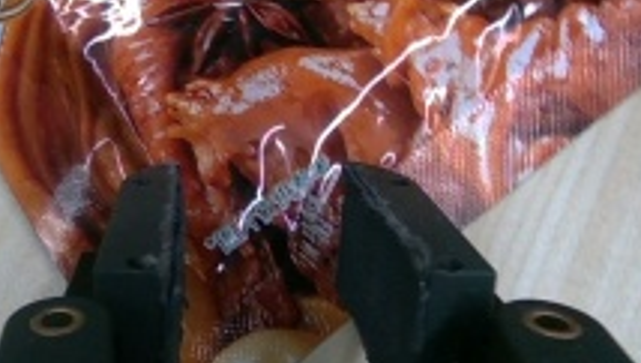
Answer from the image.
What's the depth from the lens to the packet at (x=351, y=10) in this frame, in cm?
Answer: approx. 12.4 cm
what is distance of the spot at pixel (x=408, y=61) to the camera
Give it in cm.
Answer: approx. 12.2 cm
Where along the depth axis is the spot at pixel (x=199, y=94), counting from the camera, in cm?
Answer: approx. 11.3 cm
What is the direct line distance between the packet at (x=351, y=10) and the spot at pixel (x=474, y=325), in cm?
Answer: approx. 6.9 cm
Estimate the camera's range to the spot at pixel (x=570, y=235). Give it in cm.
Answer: approx. 12.2 cm
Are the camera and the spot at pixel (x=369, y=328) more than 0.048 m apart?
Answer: yes
